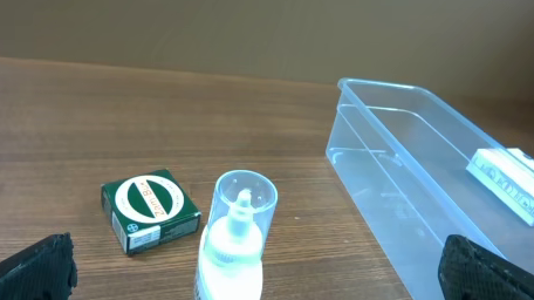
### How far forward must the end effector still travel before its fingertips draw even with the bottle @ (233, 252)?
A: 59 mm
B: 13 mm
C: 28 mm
A

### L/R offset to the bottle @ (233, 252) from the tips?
left by 11 mm

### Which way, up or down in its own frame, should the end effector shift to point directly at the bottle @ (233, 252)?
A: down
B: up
A

